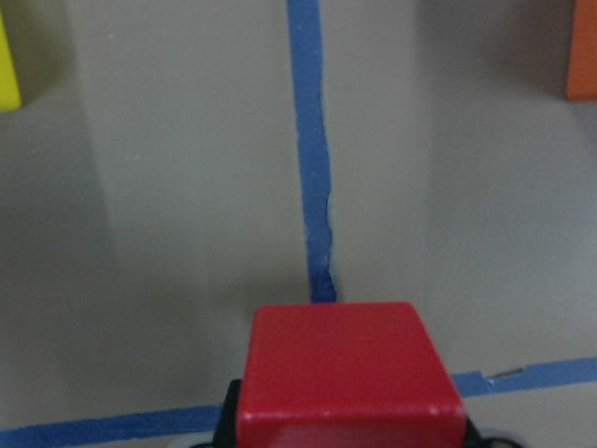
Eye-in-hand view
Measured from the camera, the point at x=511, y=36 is 15.2 centimeters away.
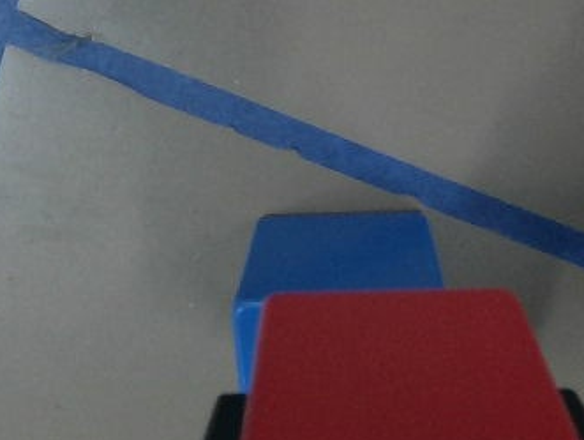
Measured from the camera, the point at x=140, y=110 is 22.4 centimeters away.
